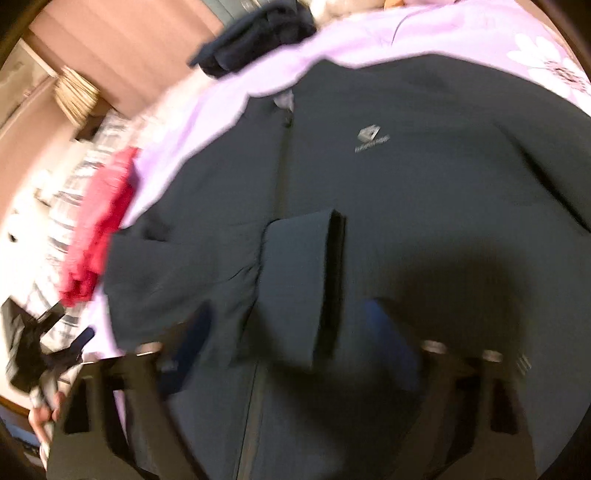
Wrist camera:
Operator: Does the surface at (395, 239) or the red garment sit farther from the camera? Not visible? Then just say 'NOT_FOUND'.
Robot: It would be the red garment.
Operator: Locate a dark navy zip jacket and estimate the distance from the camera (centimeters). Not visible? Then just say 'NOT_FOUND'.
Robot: (406, 192), 14 centimeters
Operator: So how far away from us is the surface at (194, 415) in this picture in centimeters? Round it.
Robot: Roughly 14 centimeters.
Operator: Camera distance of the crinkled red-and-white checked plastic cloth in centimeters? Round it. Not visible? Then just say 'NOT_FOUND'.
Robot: NOT_FOUND
